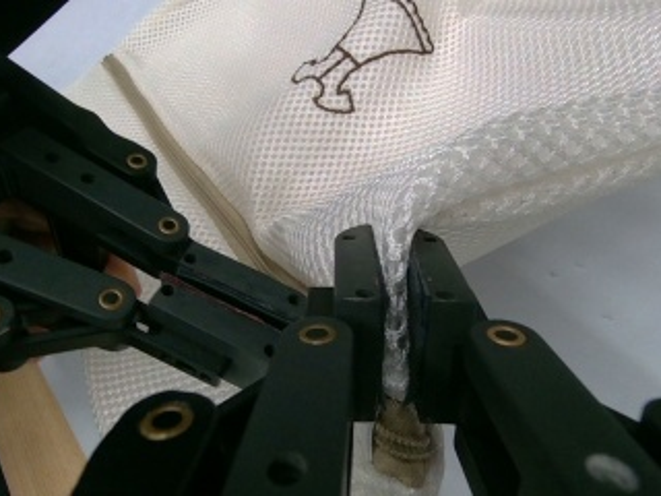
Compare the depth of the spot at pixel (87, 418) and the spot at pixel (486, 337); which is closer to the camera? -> spot at pixel (486, 337)
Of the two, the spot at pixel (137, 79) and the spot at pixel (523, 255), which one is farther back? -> spot at pixel (137, 79)
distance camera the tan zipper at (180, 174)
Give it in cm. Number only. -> 25.7
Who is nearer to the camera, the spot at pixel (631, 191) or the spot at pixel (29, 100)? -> spot at pixel (29, 100)
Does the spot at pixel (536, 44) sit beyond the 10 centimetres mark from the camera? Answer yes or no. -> yes
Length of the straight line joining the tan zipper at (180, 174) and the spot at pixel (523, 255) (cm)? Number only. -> 18.7
